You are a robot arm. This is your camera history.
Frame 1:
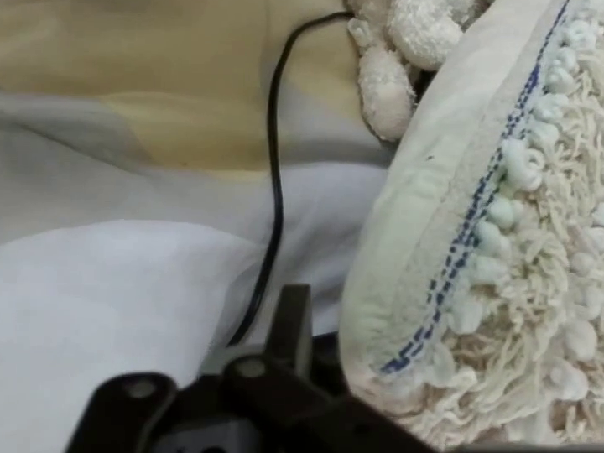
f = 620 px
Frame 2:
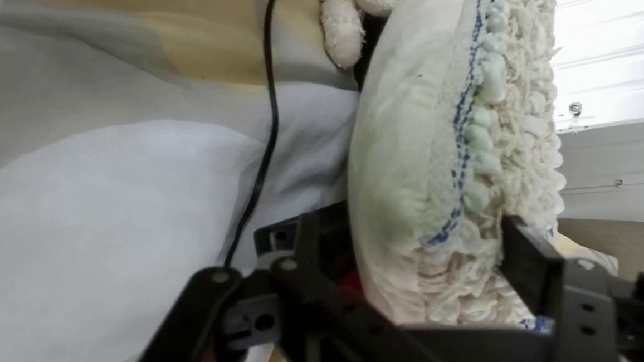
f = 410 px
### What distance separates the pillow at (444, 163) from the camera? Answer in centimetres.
approx. 15.0 centimetres

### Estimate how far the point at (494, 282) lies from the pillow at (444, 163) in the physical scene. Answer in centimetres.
approx. 4.8 centimetres

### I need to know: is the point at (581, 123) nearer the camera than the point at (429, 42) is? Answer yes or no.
no

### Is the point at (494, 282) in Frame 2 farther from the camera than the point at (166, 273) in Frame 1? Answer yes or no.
no

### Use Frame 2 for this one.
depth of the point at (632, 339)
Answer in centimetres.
approx. 11.2 centimetres

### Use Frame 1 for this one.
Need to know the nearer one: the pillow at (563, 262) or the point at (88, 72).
the pillow at (563, 262)

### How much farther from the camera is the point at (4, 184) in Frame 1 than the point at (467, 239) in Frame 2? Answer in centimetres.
10.3 centimetres

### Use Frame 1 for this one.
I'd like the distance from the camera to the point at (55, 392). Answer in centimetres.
approx. 22.4 centimetres

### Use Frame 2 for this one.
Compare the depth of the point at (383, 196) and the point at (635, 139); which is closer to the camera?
the point at (383, 196)

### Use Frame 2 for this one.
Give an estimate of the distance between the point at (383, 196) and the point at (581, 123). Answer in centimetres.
approx. 155.9 centimetres

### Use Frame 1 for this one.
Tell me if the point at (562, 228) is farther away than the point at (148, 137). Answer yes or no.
no

